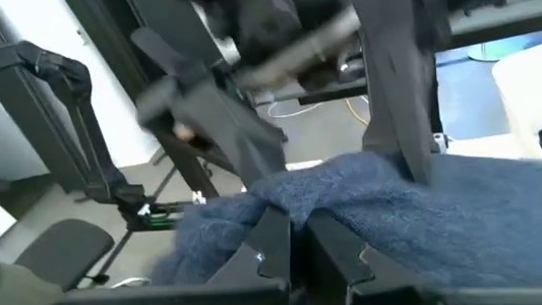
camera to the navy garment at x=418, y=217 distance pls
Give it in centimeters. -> roughly 10.5cm
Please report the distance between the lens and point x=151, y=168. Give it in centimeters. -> roughly 297.8cm
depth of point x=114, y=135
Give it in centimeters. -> roughly 297.2cm
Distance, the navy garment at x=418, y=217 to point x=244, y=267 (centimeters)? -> roughly 6.6cm
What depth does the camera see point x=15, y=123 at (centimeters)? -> roughly 282.2cm
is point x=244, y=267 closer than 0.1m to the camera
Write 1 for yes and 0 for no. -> 1
